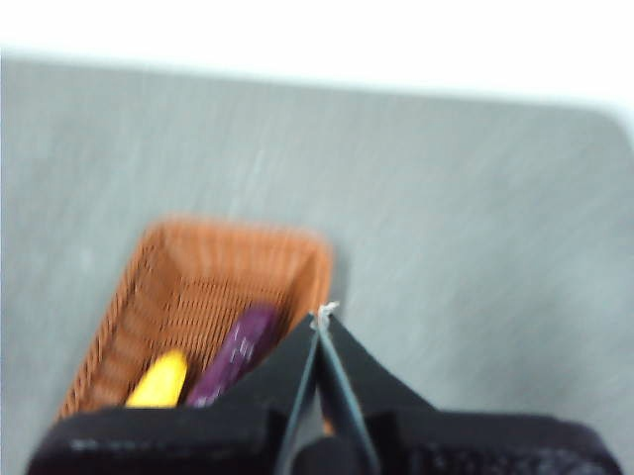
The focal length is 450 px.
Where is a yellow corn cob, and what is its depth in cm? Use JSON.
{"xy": [159, 386], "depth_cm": 38.0}
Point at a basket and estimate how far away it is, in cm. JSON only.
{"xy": [194, 274], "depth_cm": 48.9}
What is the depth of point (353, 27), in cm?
62.8
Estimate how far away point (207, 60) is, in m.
0.704
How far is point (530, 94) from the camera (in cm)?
68.4
